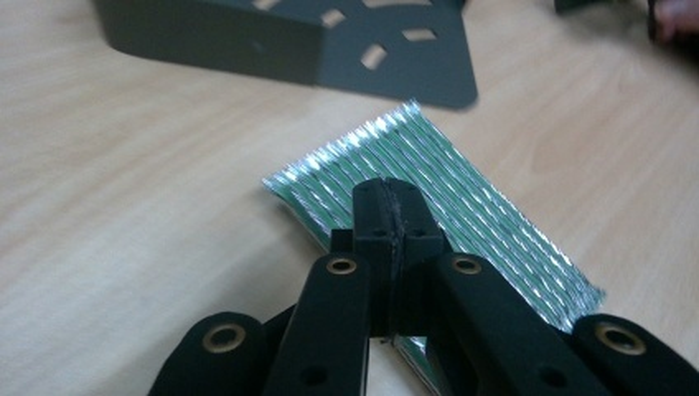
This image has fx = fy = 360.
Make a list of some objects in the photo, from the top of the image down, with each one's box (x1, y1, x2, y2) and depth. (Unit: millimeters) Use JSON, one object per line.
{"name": "dark grey metal bracket", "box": [92, 0, 478, 107], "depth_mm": 234}
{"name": "green foil packet", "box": [264, 102, 603, 393], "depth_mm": 176}

